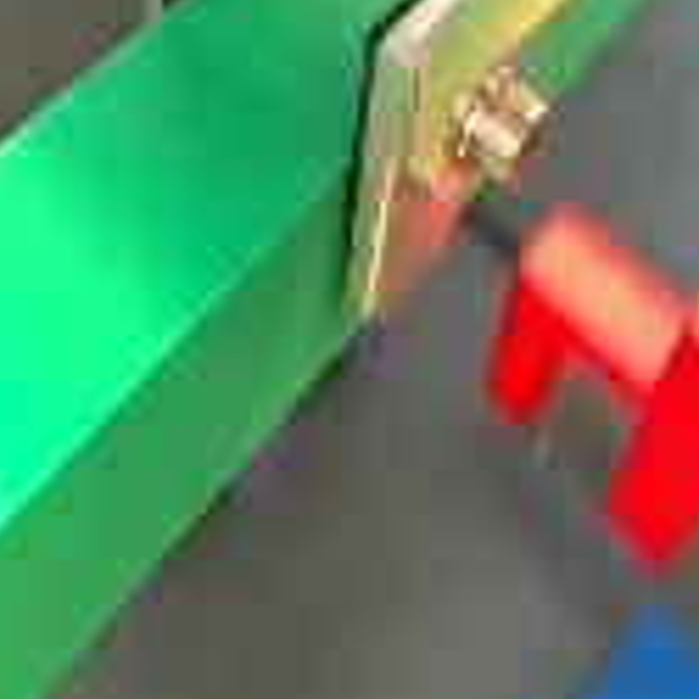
Input: i need the depth for the surface at (343, 103)
[meters] Use a full sentence.
Output: The depth of the surface at (343, 103) is 0.150 meters.
Input: I want to know how far the surface at (690, 511) is from the camera. [meters] Use a full sentence.
Output: The z-distance from the camera to the surface at (690, 511) is 0.344 meters.
Input: What's the distance to the surface at (58, 338) from the camera position in meters? Use a full sentence.
Output: The camera sees the surface at (58, 338) at a depth of 0.122 meters.
Input: Okay, the surface at (209, 153) versus the surface at (657, 589): which one's closer to the camera? Use a full sentence.
Output: The surface at (209, 153) and the surface at (657, 589) differ in depth, and the closer of them is the surface at (209, 153).
Input: Please tell me the depth of the surface at (534, 679) as seen from the camera. [meters] Use a full sentence.
Output: Measured from the camera, the surface at (534, 679) is 0.346 meters away.
Input: camera to the surface at (75, 131) distance pls
[meters] Use a full sentence.
Output: The surface at (75, 131) appears at a camera distance of 0.141 meters.
